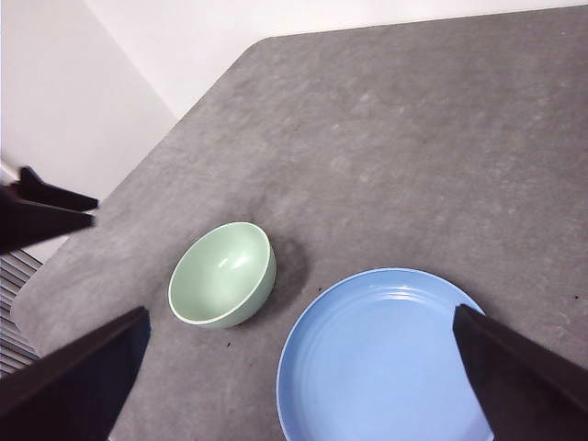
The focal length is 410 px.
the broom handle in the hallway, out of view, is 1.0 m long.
Depth reading at the bowl seen at (222, 274)? No need to be exact. Say it as you would aloud.

fifty-four centimetres

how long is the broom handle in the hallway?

the broom handle is 1.0 m long.

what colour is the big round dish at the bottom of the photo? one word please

blue

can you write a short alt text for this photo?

dishes sit on a mottled grey surface, seen from a gripper's camera.

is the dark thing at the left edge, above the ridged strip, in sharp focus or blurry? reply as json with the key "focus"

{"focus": "blurry"}

Let me know the depth of point (413, 91). No need to be exact. Say it as you would aloud.

sixty-two centimetres

